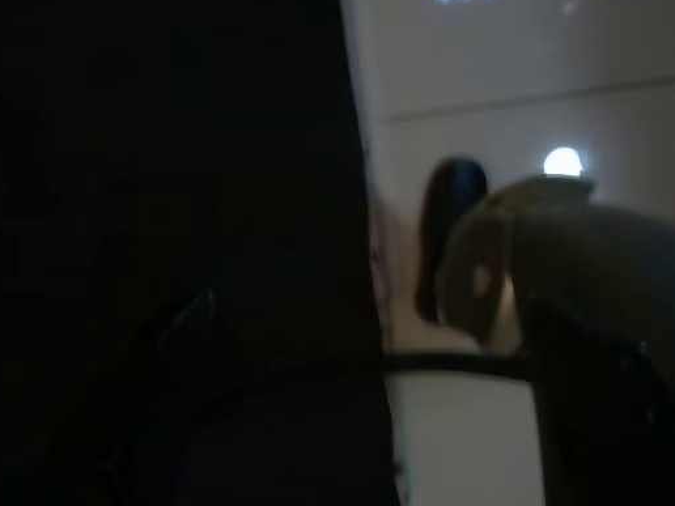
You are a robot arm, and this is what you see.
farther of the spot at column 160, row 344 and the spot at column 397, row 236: The spot at column 397, row 236
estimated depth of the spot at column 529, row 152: 60 centimeters
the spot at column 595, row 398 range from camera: 8 centimeters
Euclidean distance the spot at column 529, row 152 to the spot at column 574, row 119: 6 centimeters
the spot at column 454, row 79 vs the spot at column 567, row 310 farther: The spot at column 454, row 79
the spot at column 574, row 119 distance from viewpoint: 59 centimeters
